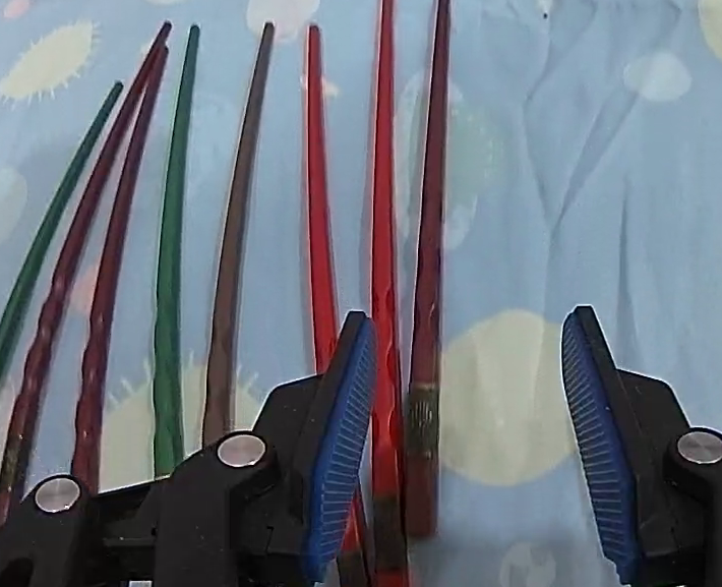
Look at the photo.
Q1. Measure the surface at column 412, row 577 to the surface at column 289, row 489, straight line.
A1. Approx. 80 millimeters

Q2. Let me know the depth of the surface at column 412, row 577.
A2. Approx. 146 millimeters

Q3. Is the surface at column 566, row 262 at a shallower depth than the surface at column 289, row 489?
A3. No

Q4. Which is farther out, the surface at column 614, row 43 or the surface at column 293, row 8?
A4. The surface at column 293, row 8

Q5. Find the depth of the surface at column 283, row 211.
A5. Approx. 207 millimeters

